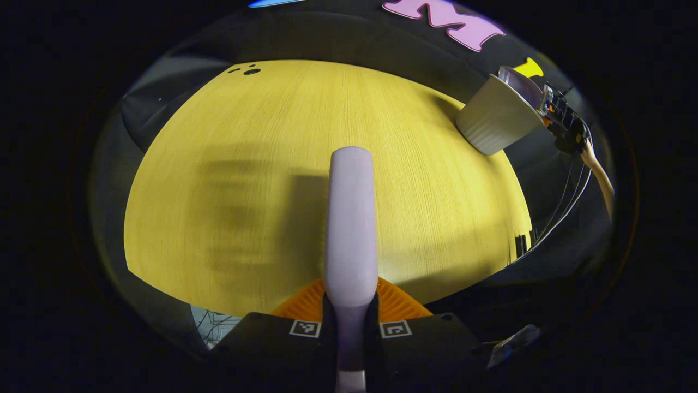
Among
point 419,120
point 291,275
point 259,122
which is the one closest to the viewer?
point 291,275

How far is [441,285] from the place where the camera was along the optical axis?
0.233m

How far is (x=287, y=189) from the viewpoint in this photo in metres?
0.234

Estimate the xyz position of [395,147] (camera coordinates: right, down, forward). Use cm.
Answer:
(9.0, -11.7, 31.5)

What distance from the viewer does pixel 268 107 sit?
0.925 feet

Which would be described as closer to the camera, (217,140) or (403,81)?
(217,140)

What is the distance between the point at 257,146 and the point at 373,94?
1.082 ft

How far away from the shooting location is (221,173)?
216 mm

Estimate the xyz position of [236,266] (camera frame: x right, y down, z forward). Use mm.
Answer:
(-145, 98, 178)

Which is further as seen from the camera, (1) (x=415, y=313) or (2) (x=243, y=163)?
(2) (x=243, y=163)

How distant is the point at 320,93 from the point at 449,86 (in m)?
0.549

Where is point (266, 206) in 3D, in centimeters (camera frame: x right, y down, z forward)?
(-11.0, 1.0, 21.8)

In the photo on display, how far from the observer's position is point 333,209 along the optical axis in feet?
0.401

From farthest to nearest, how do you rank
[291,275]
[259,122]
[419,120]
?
1. [419,120]
2. [259,122]
3. [291,275]

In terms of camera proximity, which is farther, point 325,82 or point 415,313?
point 325,82

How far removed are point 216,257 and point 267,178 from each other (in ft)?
0.492

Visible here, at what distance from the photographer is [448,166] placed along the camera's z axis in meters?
0.339

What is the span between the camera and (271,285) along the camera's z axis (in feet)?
0.594

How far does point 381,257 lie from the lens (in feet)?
0.753

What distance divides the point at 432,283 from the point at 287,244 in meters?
0.236

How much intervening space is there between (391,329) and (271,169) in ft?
0.840

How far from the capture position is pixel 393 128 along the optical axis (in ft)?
1.102

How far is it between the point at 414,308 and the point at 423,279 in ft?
0.594
